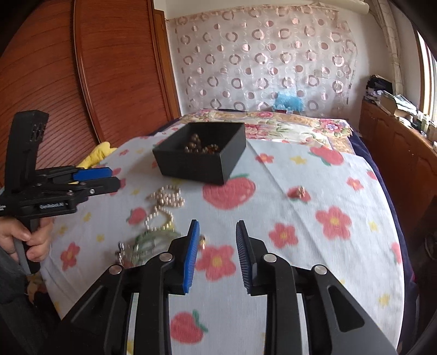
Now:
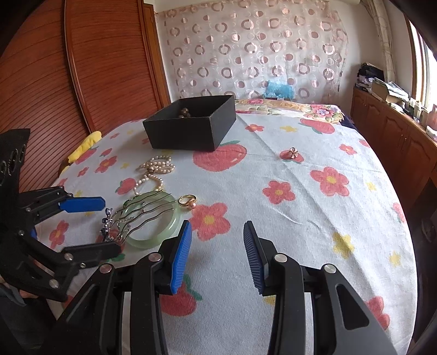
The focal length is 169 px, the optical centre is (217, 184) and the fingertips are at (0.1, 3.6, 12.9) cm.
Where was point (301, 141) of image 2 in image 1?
[310, 175]
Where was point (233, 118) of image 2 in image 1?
[243, 146]
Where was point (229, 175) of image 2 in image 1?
[238, 215]
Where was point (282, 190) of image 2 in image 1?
[287, 234]
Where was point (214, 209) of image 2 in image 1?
[222, 251]
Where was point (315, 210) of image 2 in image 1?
[315, 254]
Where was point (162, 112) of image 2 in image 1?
[172, 136]
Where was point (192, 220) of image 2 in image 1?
[201, 261]
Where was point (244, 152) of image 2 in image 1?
[252, 188]
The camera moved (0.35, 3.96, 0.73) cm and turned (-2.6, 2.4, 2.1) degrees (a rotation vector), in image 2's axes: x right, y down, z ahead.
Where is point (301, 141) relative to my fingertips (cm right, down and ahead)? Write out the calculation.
Match in image 1: (310, 175)
Lens distortion: too large to triangulate
Estimated depth ≈ 24.6 cm
Right of the camera ≈ 13.8 cm
Down from the camera ≈ -7.1 cm
Offset = (right, down, depth) − fingertips = (13.8, -7.1, 24.6) − (0.1, 3.6, 12.9) = (13.7, -10.7, 11.7) cm
Between the fingers? no
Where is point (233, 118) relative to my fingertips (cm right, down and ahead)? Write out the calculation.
Match in image 1: (243, 146)
Lens distortion: too large to triangulate
Estimated depth ≈ 31.1 cm
Right of the camera ≈ 3.1 cm
Down from the camera ≈ -12.7 cm
Offset = (right, down, depth) − fingertips = (3.1, -12.7, 31.1) − (0.1, 3.6, 12.9) = (3.0, -16.3, 18.2) cm
Between the fingers? no
